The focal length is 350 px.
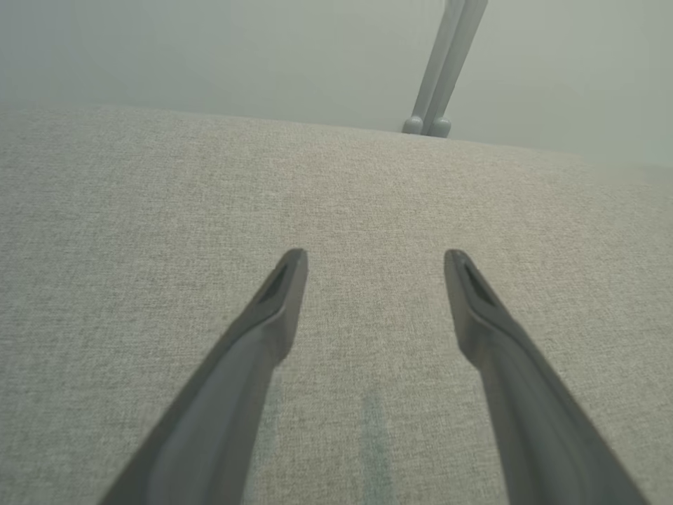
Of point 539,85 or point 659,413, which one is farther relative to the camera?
point 539,85

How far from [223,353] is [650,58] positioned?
81.5 cm

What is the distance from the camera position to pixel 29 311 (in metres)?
0.165

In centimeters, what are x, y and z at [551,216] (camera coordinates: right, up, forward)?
(18.0, 3.0, 27.1)

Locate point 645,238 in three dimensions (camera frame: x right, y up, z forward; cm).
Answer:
(27.4, 1.2, 27.6)

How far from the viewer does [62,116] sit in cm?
27.1

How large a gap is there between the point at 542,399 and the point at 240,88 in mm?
555

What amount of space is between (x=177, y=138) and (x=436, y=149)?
0.223 m

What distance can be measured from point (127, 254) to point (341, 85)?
0.445m

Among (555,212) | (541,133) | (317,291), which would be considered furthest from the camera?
(541,133)

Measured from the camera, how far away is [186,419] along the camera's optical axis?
63 mm

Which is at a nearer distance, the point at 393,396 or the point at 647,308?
the point at 393,396

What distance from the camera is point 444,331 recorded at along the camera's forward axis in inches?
7.36

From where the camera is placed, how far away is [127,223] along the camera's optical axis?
207mm

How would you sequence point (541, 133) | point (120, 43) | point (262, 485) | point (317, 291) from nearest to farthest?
point (262, 485) < point (317, 291) < point (120, 43) < point (541, 133)

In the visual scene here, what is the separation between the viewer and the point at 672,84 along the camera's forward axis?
1.866ft

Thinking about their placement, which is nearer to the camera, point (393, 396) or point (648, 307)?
point (393, 396)

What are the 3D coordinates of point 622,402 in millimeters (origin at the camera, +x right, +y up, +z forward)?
(157, -83, 173)

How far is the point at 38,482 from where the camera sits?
0.126 metres

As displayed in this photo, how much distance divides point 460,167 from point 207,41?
38.3 cm

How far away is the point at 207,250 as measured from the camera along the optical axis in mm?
201

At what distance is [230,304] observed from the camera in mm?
181

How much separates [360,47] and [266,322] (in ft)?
1.711
